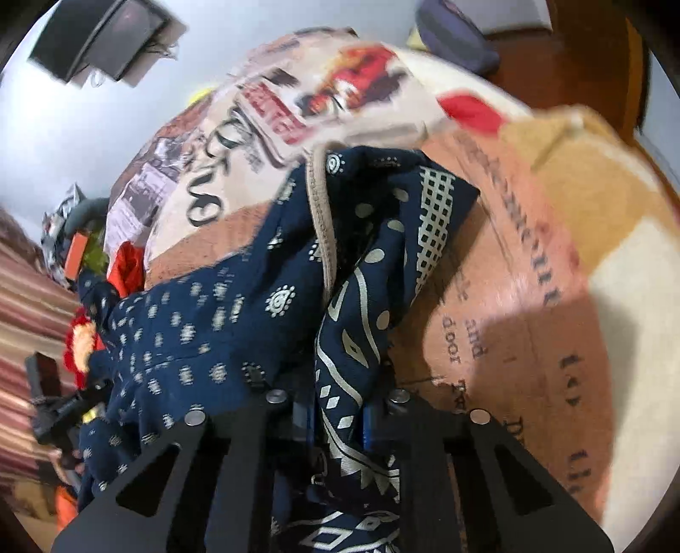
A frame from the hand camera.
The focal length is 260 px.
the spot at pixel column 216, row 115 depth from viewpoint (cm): 34
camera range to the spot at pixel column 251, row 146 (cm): 23
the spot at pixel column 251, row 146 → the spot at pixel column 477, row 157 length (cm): 21
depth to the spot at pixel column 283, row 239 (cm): 10
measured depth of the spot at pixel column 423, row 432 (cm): 6
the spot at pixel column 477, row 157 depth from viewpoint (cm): 12
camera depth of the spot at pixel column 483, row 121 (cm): 17
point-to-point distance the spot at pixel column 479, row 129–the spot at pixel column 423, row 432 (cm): 23
